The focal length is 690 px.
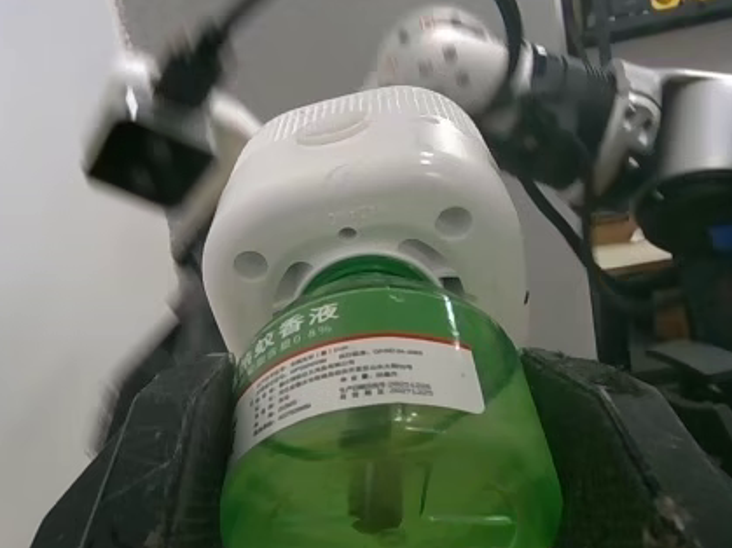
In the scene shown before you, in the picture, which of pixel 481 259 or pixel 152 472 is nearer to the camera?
pixel 152 472

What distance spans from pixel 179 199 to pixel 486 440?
183 millimetres

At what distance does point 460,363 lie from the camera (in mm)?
76

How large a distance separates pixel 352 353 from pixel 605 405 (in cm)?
2.7

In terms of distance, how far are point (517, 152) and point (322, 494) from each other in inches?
10.45

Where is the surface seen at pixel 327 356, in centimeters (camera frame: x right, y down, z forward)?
(-0.4, 0.9, 7.5)

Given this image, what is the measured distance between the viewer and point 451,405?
0.231ft

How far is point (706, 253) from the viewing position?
1.103ft

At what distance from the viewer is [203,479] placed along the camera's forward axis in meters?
0.070

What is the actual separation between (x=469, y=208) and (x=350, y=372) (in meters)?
0.037

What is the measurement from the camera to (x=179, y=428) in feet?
0.223

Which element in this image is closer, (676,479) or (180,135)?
(676,479)

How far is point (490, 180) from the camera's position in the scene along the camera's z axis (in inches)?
4.02

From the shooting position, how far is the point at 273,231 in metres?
0.102

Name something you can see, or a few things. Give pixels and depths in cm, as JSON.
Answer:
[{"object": "heater", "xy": [364, 201], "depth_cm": 9.7}, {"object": "bottle", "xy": [378, 461], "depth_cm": 7.1}]

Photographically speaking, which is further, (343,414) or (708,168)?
(708,168)

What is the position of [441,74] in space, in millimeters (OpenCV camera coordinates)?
(31, -82, 293)

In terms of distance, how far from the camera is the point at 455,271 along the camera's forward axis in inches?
4.14
